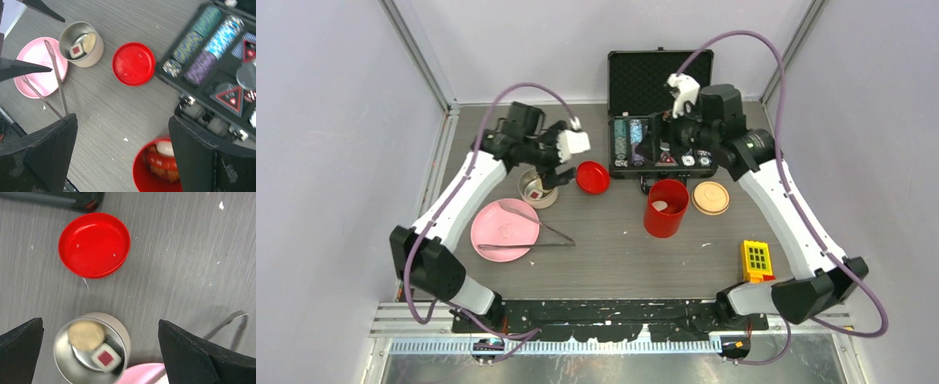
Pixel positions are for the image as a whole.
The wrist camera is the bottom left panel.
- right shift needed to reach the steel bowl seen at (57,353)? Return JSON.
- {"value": false}
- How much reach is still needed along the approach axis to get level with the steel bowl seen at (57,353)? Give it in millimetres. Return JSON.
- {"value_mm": 62}
